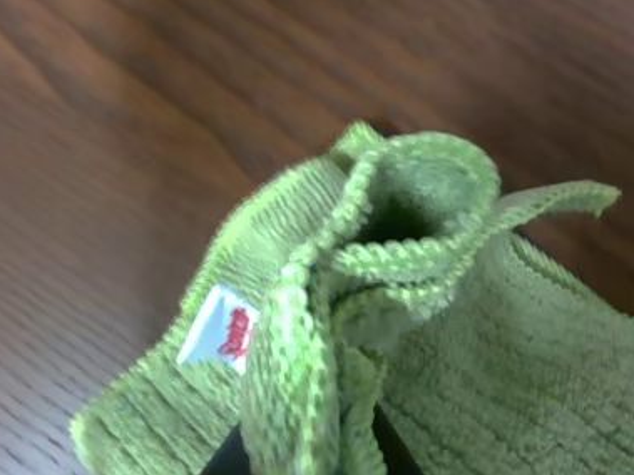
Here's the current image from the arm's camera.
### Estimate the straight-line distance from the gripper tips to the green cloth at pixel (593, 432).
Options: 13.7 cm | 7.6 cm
7.6 cm

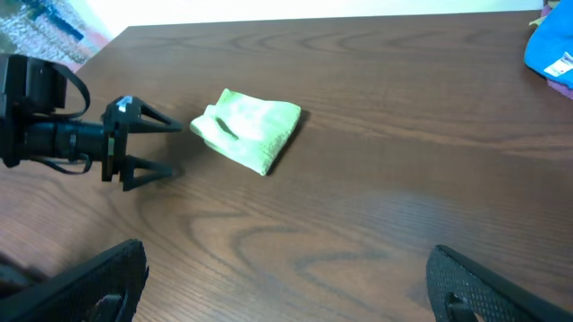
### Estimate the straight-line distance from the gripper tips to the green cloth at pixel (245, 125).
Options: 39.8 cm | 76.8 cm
39.8 cm

